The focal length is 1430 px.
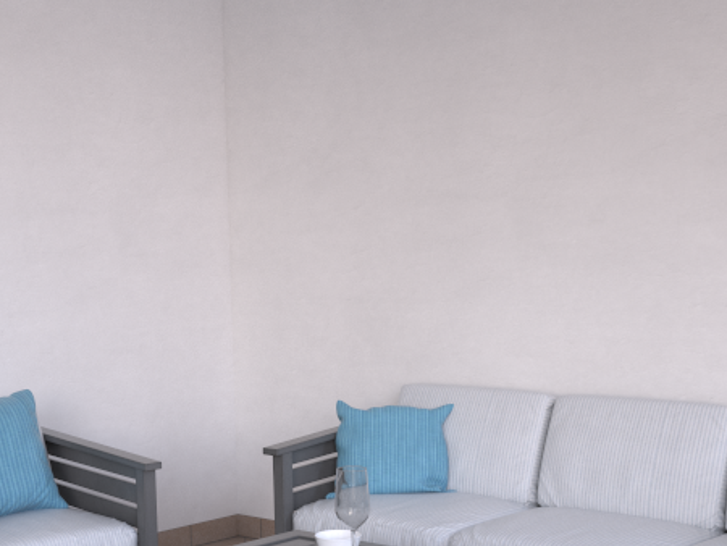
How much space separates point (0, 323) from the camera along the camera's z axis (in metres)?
5.34

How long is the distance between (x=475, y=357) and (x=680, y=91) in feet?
4.10

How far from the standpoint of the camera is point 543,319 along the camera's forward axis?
527cm

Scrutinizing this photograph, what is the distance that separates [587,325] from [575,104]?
0.78m

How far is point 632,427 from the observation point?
4.79 metres

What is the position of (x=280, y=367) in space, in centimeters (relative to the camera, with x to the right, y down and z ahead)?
(-36, 40, 612)

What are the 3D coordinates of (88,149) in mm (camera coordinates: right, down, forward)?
(-1102, -497, 5674)

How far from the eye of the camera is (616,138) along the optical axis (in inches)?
199

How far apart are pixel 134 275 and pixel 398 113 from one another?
1263mm

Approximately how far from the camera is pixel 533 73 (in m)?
5.25

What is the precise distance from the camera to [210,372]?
6.20 m

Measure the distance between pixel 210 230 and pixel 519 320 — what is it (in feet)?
5.06

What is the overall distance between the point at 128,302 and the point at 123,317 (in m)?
0.07

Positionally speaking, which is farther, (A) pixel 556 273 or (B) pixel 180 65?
(B) pixel 180 65

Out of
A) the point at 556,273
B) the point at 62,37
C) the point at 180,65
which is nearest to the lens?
the point at 556,273

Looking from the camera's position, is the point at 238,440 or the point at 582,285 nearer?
the point at 582,285

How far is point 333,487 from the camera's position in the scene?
5264 millimetres

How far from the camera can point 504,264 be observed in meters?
5.37

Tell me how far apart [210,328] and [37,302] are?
945 millimetres

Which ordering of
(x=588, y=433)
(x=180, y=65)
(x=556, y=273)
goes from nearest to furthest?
(x=588, y=433), (x=556, y=273), (x=180, y=65)

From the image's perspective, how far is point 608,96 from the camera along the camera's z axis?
5064mm

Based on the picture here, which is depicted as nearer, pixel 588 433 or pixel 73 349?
pixel 588 433

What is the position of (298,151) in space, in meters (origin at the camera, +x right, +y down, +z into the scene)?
(-0.28, -0.51, 6.00)
